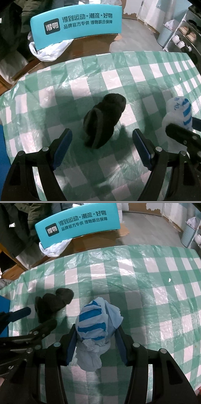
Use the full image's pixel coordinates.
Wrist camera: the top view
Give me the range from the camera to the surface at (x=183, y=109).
0.085 metres
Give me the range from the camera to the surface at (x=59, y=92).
0.148 metres
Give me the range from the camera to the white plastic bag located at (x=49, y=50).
0.263 metres
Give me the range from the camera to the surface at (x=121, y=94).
0.166 metres
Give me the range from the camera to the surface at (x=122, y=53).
0.178 metres
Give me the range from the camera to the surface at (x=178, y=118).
0.087 metres
